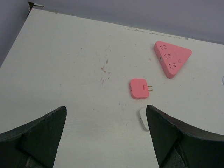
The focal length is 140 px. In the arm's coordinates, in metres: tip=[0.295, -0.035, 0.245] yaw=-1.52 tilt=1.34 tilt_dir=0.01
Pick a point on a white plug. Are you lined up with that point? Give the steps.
White plug: at (143, 119)
Where the gripper would land if it went straight down: (95, 136)
Error right in the image ≈ 0.131 m
Error up in the image ≈ 0.046 m
Image right, in the arm's axes = (cos(yaw), sin(yaw)) = (cos(-1.52), sin(-1.52)) = (0.051, -0.999)
Image up, in the arm's axes = (-sin(yaw), cos(yaw)) = (0.999, 0.051)
Move = error right · image right + error up · image up = 0.131 · (0.051, -0.999) + 0.046 · (0.999, 0.051) = (0.053, -0.129) m
New position = tip + move = (0.295, -0.035) + (0.053, -0.129) = (0.348, -0.164) m
Distance to move = √(0.053² + (-0.129)²) = 0.139 m
Lined up (within 0.02 m)? 0.139 ≥ 0.02, so no
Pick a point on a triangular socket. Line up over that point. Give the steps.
Triangular socket: at (172, 59)
Where the gripper would land if it went straight down: (95, 136)
Error right in the image ≈ 0.252 m
Error up in the image ≈ 0.255 m
Image right, in the arm's axes = (cos(yaw), sin(yaw)) = (cos(-1.52), sin(-1.52)) = (0.051, -0.999)
Image up, in the arm's axes = (-sin(yaw), cos(yaw)) = (0.999, 0.051)
Move = error right · image right + error up · image up = 0.252 · (0.051, -0.999) + 0.255 · (0.999, 0.051) = (0.268, -0.239) m
New position = tip + move = (0.295, -0.035) + (0.268, -0.239) = (0.563, -0.274) m
Distance to move = √(0.268² + (-0.239)²) = 0.359 m
Lined up before moving (within 0.02 m)? 0.359 ≥ 0.02, so no
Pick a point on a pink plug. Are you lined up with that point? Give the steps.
Pink plug: at (139, 88)
Where the gripper would land if it went straight down: (95, 136)
Error right in the image ≈ 0.127 m
Error up in the image ≈ 0.141 m
Image right, in the arm's axes = (cos(yaw), sin(yaw)) = (cos(-1.52), sin(-1.52)) = (0.051, -0.999)
Image up, in the arm's axes = (-sin(yaw), cos(yaw)) = (0.999, 0.051)
Move = error right · image right + error up · image up = 0.127 · (0.051, -0.999) + 0.141 · (0.999, 0.051) = (0.147, -0.120) m
New position = tip + move = (0.295, -0.035) + (0.147, -0.120) = (0.442, -0.155) m
Distance to move = √(0.147² + (-0.120)²) = 0.190 m
Lined up (within 0.02 m)? 0.190 ≥ 0.02, so no
